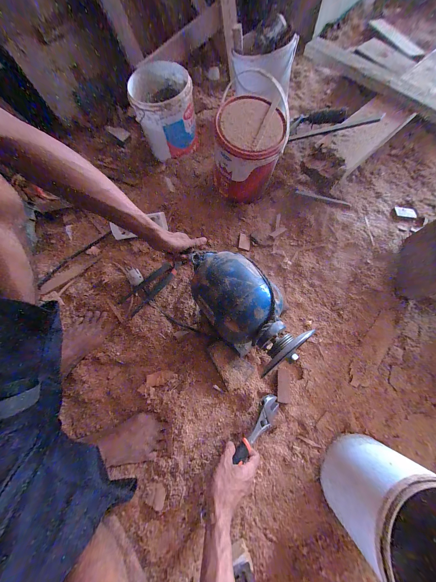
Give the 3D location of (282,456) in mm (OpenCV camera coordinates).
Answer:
(142, 361, 427)

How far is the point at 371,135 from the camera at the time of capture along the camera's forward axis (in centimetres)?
52.3

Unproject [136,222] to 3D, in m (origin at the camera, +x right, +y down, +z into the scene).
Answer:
(-0.156, -0.132, 0.376)

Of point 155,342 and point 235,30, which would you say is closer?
point 155,342

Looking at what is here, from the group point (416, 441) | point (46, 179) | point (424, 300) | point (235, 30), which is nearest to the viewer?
point (46, 179)

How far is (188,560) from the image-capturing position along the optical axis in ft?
1.240

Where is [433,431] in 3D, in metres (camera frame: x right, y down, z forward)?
(0.477, 0.311, 0.433)

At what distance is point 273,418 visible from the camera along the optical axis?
43.6cm

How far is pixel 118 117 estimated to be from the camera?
2.190ft

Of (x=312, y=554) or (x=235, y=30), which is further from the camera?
(x=235, y=30)

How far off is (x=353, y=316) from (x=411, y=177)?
1.786ft

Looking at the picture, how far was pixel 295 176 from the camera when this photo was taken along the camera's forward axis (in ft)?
2.112

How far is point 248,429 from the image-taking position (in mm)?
441

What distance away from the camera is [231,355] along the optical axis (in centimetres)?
47.7

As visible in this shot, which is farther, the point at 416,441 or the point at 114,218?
the point at 416,441

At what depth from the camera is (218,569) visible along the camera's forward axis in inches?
9.83

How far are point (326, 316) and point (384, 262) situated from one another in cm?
23.7

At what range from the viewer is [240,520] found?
39.5cm

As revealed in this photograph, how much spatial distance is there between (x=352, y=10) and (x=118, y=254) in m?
1.609

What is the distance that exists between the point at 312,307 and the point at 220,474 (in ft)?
1.387

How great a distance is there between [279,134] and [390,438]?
2.432 ft

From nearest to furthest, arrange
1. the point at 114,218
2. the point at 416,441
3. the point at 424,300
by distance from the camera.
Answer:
the point at 114,218 < the point at 416,441 < the point at 424,300

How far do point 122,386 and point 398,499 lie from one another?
1.693ft
